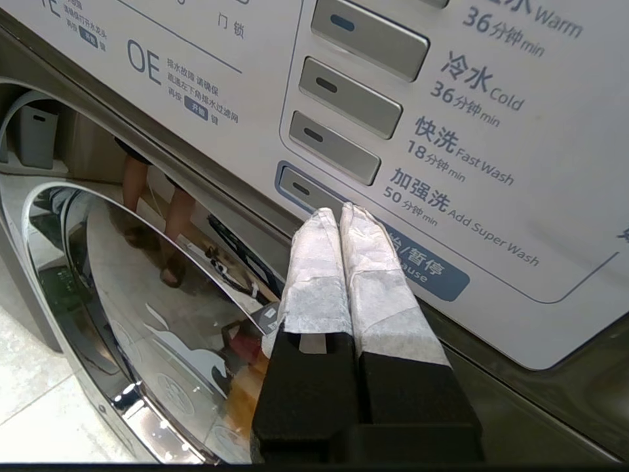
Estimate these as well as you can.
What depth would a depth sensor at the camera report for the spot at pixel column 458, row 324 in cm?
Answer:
Maybe 13.5 cm.
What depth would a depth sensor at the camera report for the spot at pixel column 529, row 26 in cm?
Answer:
Maybe 8.6 cm.
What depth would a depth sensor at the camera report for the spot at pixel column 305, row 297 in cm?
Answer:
Maybe 9.6 cm.
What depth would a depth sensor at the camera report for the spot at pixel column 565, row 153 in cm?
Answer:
Maybe 9.1 cm.
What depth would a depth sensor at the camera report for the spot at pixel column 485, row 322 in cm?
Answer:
Maybe 12.9 cm.
